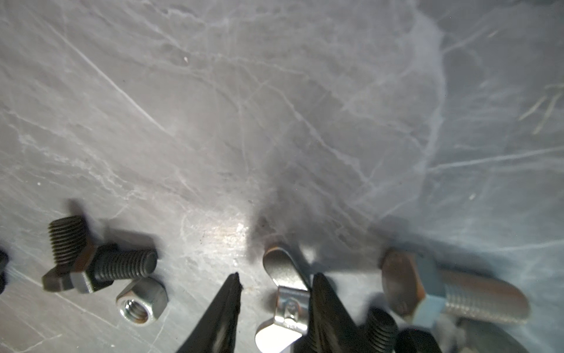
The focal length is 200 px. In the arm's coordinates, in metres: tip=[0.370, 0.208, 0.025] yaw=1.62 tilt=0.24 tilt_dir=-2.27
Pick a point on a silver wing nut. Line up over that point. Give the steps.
Silver wing nut: pixel (285, 301)
Where the gripper would land: (273, 284)
Gap right in the picture ≈ 0.006 m
Gap up in the picture ≈ -0.004 m
Picture right, in the arm's axes = (cos(yaw), sin(yaw)) = (cos(1.62), sin(1.62)) = (-0.049, 0.999)
Picture up, in the arm's axes = (-sin(yaw), cos(yaw)) = (-0.999, -0.049)
Move = gap right * picture right + gap up * picture up = 0.006 * (-0.049, 0.999) + (-0.004) * (-0.999, -0.049) = (0.004, 0.006) m
Target = tip + move = (0.370, 0.208) + (0.004, 0.006) = (0.374, 0.214) m
Length of the move = sqrt(0.004^2 + 0.006^2) = 0.007 m
Lined up before the move (within 0.02 m)? 0.007 < 0.02, so yes
